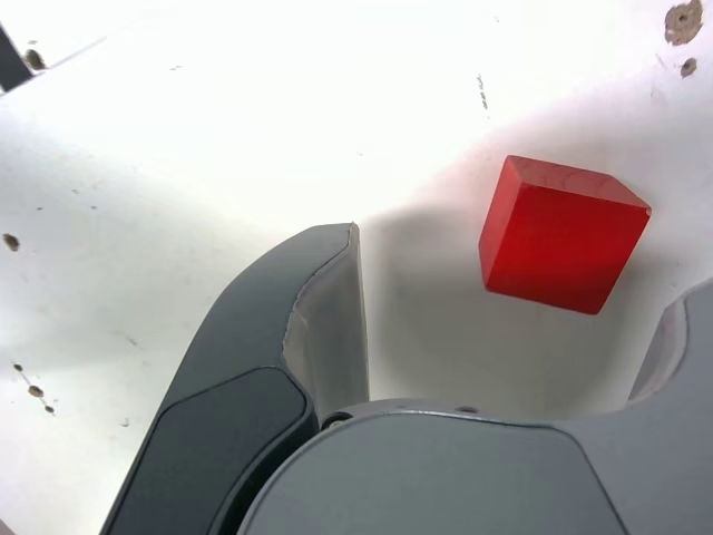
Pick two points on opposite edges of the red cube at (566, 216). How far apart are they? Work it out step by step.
Real size ≈ 5.2 cm
Endpoints: (546, 305), (578, 168)
Apparent size = √((578 - 546)² + (305 - 168)²) = 141 px
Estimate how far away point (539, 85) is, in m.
0.156
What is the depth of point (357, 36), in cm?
16.0
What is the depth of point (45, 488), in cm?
35.3
